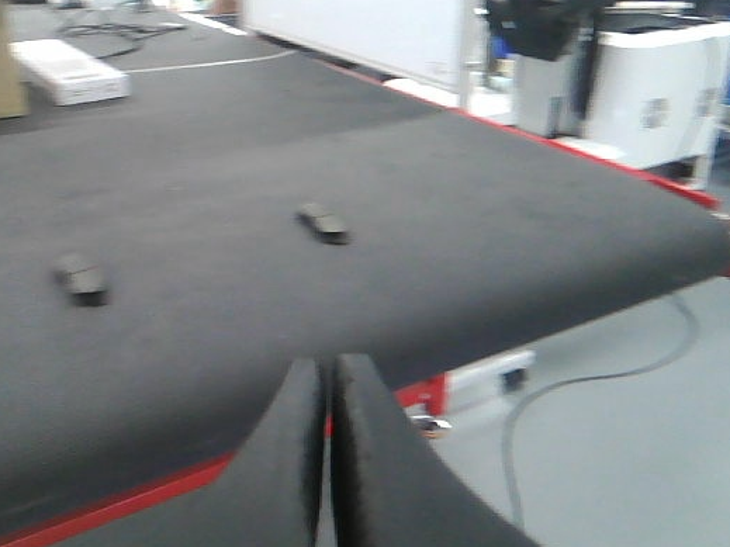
So how far away from us is point column 166, row 138 in this picture? [m]
Answer: 1.186 m.
Estimate how far from the lens point column 666, row 215 is. [m]
Answer: 0.913 m.
What is the true 3D distance from point column 128, row 466 to point column 709, row 107? [m]
Answer: 2.052 m.
From the camera, how far is point column 677, row 543? [m]
Answer: 1.445 m.
If I'm looking through this camera, how far away is point column 180, row 151? [m]
Answer: 1.128 m.
